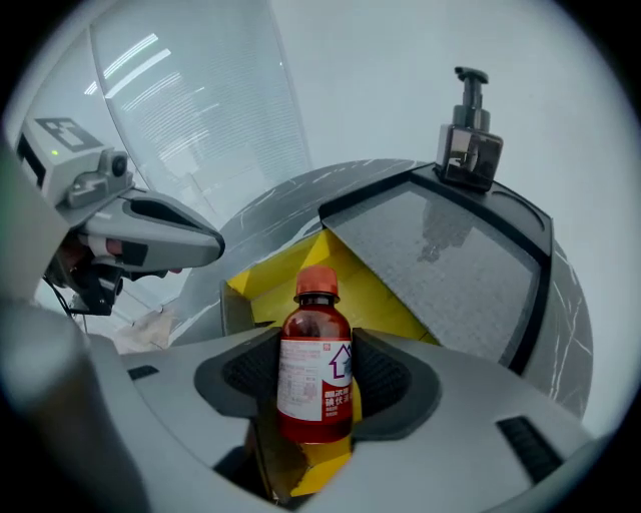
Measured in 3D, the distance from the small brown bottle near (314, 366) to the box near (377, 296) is 10.6 centimetres.
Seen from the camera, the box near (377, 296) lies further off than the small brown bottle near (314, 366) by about 8.4 centimetres.
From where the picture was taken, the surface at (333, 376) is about 6.8 centimetres away.
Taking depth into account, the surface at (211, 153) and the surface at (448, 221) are 121.7 centimetres apart.
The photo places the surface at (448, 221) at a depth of 12.7 centimetres.
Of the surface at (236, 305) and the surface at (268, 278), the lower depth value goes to the surface at (236, 305).
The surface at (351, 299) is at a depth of 15.8 centimetres.
